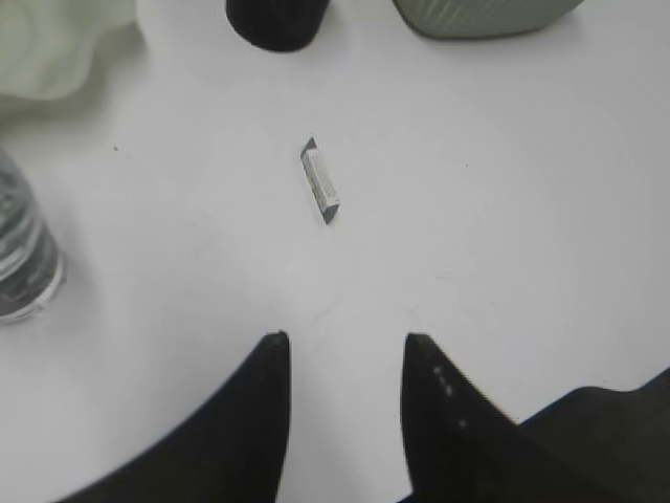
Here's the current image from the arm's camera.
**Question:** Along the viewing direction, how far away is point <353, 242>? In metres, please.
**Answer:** Approximately 0.365 metres.

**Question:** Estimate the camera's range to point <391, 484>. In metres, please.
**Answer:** It's about 0.317 metres away.

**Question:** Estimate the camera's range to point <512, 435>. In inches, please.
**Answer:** About 3.1 inches from the camera.

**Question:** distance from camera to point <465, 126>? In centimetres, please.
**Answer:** Looks like 43.7 centimetres.

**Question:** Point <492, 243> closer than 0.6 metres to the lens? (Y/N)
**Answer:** Y

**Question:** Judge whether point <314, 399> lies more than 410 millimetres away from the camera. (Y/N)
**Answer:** N

